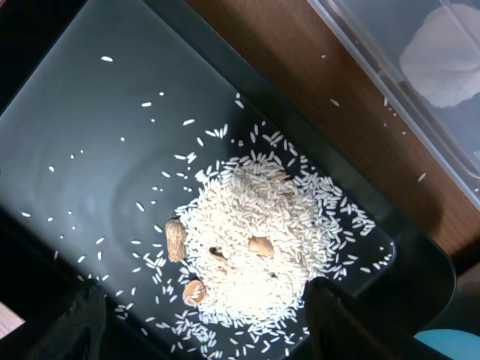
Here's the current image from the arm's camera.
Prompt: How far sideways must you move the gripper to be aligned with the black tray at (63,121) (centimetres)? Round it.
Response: left 8 cm

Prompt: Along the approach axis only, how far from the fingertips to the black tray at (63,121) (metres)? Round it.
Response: roughly 0.12 m

